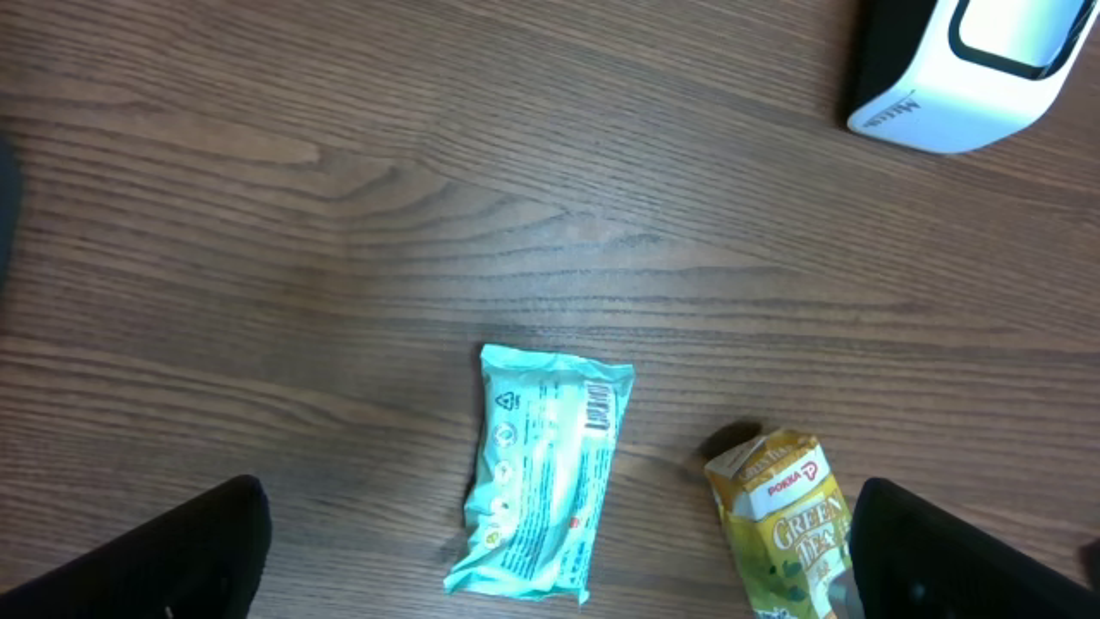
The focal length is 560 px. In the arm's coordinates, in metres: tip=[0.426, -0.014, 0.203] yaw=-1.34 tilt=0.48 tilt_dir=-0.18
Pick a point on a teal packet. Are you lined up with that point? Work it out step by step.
Teal packet: pixel (556, 394)
Where the gripper would land: (472, 368)
Error right in the picture: about 0.041 m
Error up in the picture: about -0.012 m
Picture right, in the arm's axes = (cos(yaw), sin(yaw)) = (cos(-1.34), sin(-1.34)) = (0.229, -0.973)
Picture up, in the arm's axes = (-sin(yaw), cos(yaw)) = (0.973, 0.229)
Move = error right * picture right + error up * picture up = 0.041 * (0.229, -0.973) + (-0.012) * (0.973, 0.229) = (-0.002, -0.043) m
New position = tip + move = (0.426, -0.014) + (-0.002, -0.043) = (0.424, -0.057) m
Distance to move = sqrt((-0.002)^2 + (-0.043)^2) = 0.043 m
Lined up (within 0.02 m)? 0.043 >= 0.02, so no
